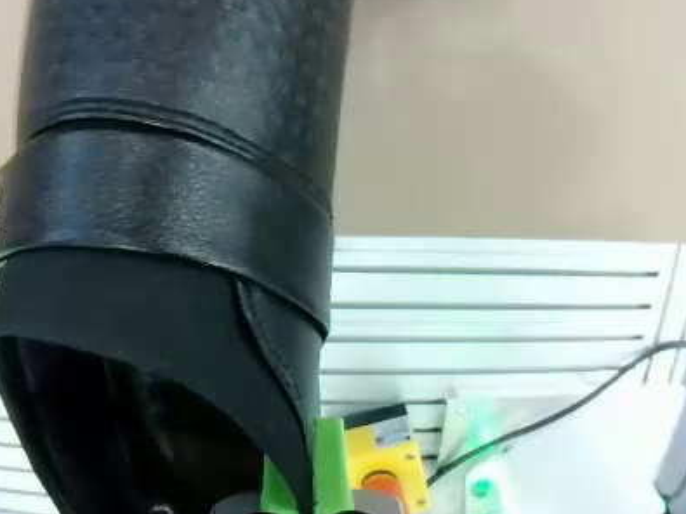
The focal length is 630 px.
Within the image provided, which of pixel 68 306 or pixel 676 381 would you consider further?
pixel 676 381

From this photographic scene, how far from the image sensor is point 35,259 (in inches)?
3.51

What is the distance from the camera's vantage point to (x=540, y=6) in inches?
11.05

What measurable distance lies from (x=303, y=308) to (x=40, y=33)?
6.9 cm

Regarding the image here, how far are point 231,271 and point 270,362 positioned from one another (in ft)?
0.052

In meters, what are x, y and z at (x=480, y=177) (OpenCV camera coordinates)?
(0.069, -0.040, 0.312)

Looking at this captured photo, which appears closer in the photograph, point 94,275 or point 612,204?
point 94,275

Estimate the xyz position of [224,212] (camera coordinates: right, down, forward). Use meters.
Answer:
(-0.018, -0.007, 0.095)

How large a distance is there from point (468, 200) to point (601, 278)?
0.238 m

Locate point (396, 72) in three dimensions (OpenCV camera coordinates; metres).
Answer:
(0.026, -0.087, 0.289)

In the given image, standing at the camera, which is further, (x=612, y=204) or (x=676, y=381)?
(x=676, y=381)

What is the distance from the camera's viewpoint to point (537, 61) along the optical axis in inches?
11.47

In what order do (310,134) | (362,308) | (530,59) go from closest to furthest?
(310,134) < (530,59) < (362,308)

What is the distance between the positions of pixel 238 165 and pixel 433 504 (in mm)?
514

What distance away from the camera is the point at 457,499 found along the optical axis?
1.763ft

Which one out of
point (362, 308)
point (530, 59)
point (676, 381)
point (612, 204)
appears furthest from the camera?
point (676, 381)

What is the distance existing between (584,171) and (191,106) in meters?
0.267

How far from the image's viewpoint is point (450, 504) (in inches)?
21.24

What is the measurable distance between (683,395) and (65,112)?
0.598 m

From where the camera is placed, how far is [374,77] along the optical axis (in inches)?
11.38

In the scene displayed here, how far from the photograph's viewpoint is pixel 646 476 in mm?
484

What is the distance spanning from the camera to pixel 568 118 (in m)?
0.303

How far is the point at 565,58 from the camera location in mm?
291
